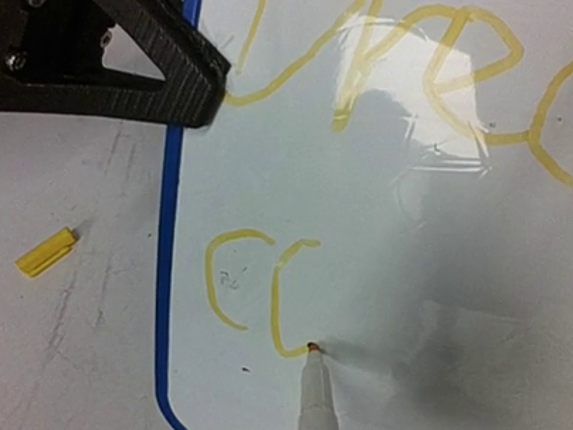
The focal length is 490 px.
Say which is nearer to the lens: the half-drawn curved letter at (275, 305) or the white marker at (318, 423).
a. the half-drawn curved letter b. the white marker
b
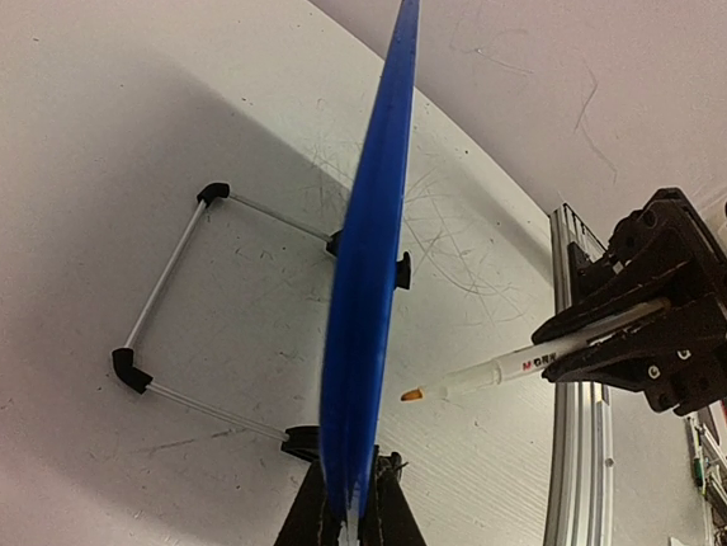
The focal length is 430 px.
Say which is nearer to the lens: point (689, 80) or the marker at (517, 366).
a. the marker at (517, 366) b. point (689, 80)
a
